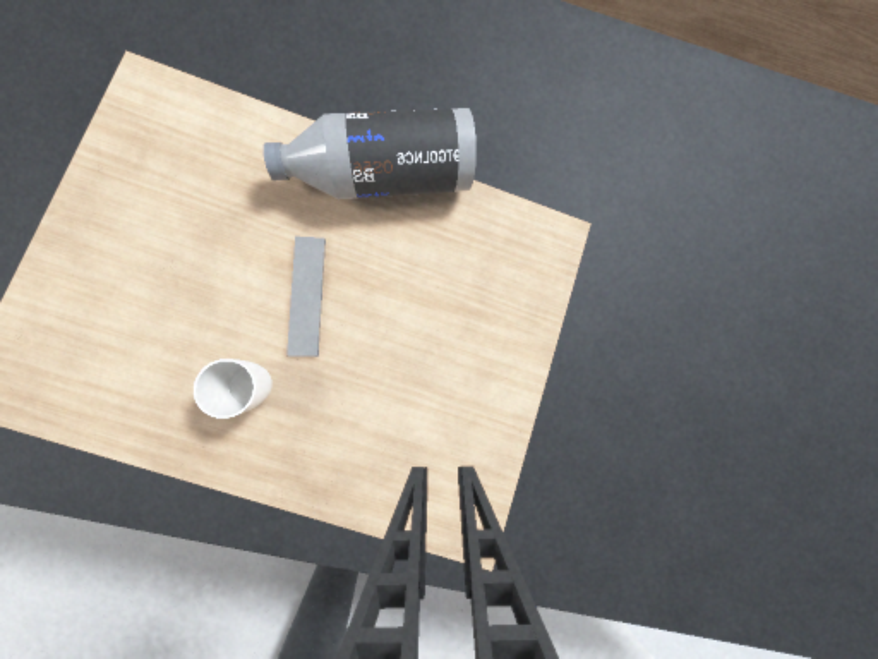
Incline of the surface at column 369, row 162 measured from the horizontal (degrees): 38
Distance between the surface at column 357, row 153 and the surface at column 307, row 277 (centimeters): 11.8
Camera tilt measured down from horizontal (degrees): 82
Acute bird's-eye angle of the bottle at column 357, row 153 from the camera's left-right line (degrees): 7
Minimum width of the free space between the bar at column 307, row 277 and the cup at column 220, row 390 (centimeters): 2.2
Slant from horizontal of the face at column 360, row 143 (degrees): 14
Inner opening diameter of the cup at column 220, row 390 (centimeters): 4.2
